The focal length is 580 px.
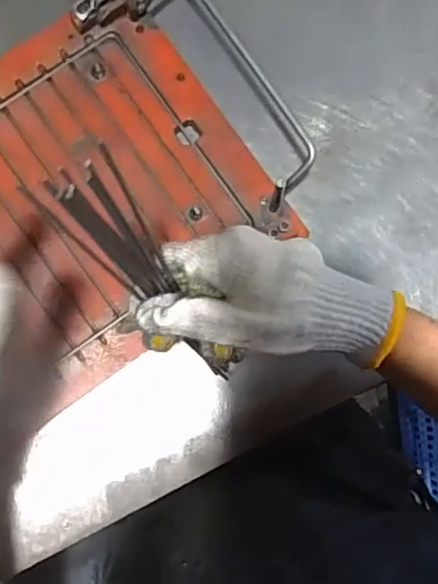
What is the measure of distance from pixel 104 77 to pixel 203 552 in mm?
348

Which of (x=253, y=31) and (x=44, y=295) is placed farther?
(x=253, y=31)

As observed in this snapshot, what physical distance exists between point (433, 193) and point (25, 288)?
12.52 inches

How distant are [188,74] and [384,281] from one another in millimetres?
215

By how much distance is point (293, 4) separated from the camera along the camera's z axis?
1.621ft

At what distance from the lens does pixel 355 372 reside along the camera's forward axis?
0.421 meters

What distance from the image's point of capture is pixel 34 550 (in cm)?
41.1

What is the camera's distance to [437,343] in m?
0.321

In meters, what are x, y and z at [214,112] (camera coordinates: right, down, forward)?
(-0.003, -0.133, 0.459)

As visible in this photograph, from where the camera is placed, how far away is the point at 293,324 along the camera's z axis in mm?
311

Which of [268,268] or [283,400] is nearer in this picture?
[268,268]

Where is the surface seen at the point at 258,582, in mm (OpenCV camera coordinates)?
(21, 152, 289)

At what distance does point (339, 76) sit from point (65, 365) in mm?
311

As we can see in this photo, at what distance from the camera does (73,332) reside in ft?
1.398

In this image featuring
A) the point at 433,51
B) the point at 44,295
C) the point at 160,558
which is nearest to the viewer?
the point at 160,558

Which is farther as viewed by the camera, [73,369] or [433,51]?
[433,51]

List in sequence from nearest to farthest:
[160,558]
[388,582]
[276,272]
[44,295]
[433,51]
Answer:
[388,582] → [276,272] → [160,558] → [44,295] → [433,51]

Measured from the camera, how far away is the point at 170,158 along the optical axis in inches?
17.73

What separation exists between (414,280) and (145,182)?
218 mm

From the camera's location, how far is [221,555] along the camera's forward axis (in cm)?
33.8

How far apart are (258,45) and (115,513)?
38.0cm

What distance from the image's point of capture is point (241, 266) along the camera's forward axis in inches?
12.27

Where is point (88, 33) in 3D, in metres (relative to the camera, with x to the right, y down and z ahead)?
(-0.097, -0.191, 0.463)
